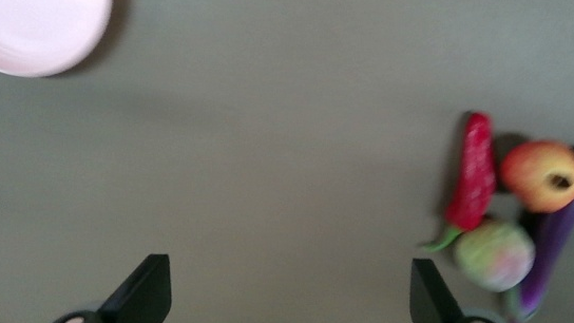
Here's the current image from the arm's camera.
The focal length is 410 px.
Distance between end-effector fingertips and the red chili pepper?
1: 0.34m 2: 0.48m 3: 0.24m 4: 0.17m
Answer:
1
